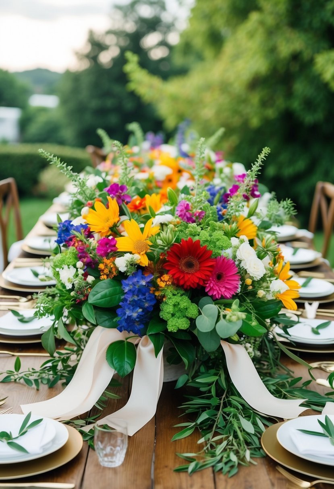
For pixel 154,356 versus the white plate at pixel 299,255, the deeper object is the white plate at pixel 299,255.
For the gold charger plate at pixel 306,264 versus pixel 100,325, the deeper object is the gold charger plate at pixel 306,264.
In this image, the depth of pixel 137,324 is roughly 2.83 m.
